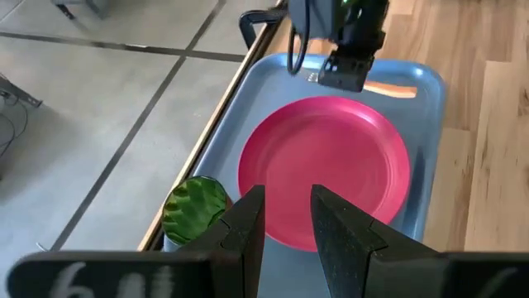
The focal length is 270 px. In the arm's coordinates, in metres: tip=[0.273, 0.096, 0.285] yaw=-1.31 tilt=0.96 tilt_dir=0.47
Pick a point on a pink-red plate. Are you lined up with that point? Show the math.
Pink-red plate: at (326, 143)
Where the gripper would land if lowered straight down: (341, 284)
Offset right in the image ≈ 0.008 m (measured parallel to the ground, though from here the point appears left of the landing spot)
Offset up in the image ≈ 0.209 m
Image right, in the arm's axes = (cos(yaw), sin(yaw)) = (cos(-1.31), sin(-1.31)) = (0.258, -0.966)
Image up, in the arm's axes = (-sin(yaw), cos(yaw)) = (0.966, 0.258)
Move = offset right × image right + offset up × image up = 0.008 × (0.258, -0.966) + 0.209 × (0.966, 0.258) = (0.204, 0.046) m
Goal = tip + move = (0.273, 0.096) + (0.204, 0.046) = (0.477, 0.142) m
Length of the move = √(0.204² + 0.046²) = 0.209 m
Lined up (within 0.02 m)? 0.209 ≥ 0.02, so no
